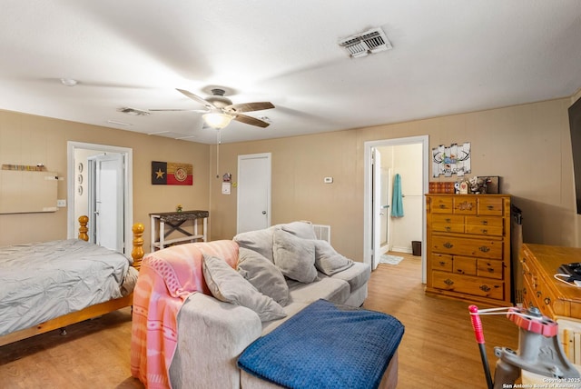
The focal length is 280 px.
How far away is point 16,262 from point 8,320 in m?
0.71

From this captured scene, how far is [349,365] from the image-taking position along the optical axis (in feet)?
4.54

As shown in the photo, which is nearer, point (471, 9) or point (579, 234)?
point (471, 9)

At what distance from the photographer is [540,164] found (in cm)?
332

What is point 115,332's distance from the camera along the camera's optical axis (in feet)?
9.01

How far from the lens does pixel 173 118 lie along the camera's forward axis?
4.07 meters

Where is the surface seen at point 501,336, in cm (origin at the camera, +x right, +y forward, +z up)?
(199, 265, -134)

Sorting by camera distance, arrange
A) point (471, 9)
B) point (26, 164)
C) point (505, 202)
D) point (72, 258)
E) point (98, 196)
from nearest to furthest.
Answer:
point (471, 9), point (72, 258), point (505, 202), point (26, 164), point (98, 196)

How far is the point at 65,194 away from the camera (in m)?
4.18

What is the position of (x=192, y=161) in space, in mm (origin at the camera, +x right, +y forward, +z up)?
(-2093, 6020, 711)

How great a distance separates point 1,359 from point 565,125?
19.5 feet

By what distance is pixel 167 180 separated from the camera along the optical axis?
5.51 m

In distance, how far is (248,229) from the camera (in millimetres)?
5926

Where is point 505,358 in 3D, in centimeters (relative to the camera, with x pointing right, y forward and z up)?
(66, 87, -51)

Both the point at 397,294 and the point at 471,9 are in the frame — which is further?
the point at 397,294

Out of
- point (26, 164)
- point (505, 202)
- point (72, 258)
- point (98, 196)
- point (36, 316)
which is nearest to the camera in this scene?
point (36, 316)

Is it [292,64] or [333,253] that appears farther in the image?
[333,253]

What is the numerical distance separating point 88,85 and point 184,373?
2802 millimetres

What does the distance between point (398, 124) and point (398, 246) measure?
3223 millimetres

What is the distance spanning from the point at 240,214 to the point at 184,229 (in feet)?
3.86

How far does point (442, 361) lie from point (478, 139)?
110 inches

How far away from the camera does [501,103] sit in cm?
333

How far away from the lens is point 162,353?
5.94 ft
